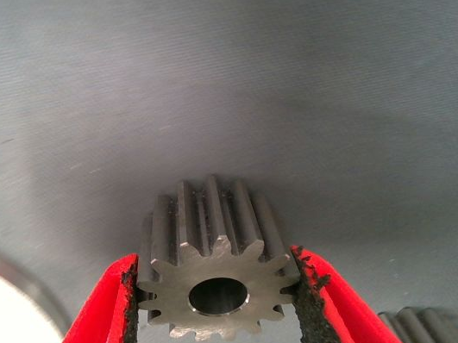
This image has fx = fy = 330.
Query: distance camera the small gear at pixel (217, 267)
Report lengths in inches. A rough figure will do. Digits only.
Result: 3
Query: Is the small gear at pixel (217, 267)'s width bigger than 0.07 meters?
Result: no
